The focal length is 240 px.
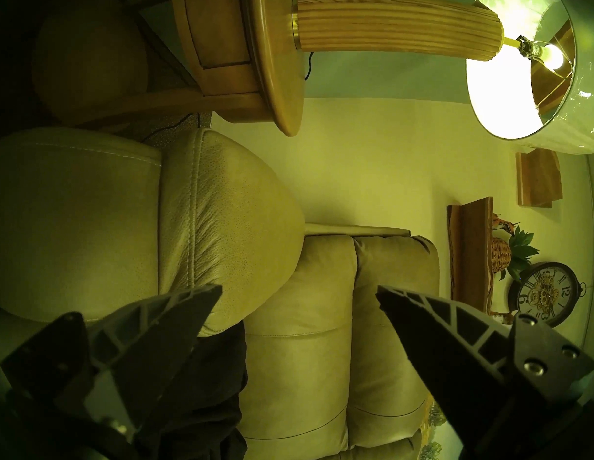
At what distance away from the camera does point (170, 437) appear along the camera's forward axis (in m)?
0.192

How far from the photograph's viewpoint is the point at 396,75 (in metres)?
1.023

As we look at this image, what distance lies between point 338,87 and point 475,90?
0.746 meters

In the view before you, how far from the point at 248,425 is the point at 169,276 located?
585mm

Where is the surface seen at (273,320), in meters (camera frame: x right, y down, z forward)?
(-0.056, 0.218, 0.564)

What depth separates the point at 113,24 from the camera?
479 millimetres

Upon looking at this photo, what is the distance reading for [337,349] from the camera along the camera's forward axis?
641mm

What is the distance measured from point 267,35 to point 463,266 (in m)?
1.235

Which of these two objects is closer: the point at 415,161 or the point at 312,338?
the point at 312,338

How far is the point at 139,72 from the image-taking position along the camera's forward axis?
2.073 feet

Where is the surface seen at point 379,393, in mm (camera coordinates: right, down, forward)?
(244, 485, 648)

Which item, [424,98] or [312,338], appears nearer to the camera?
[312,338]

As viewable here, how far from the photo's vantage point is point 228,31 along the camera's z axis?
272mm

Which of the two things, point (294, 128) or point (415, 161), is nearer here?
point (294, 128)

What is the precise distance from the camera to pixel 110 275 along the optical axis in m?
0.155

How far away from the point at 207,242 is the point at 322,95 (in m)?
1.303

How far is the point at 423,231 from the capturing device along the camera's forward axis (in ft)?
3.804

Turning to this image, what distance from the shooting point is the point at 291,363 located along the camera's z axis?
568mm

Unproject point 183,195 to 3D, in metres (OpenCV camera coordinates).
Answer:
(-0.089, -0.027, 0.181)

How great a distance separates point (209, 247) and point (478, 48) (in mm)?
606

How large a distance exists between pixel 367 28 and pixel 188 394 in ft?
2.039

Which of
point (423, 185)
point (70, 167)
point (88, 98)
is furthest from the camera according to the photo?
point (423, 185)

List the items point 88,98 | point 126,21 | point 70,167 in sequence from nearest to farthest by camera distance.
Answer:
point 70,167, point 88,98, point 126,21
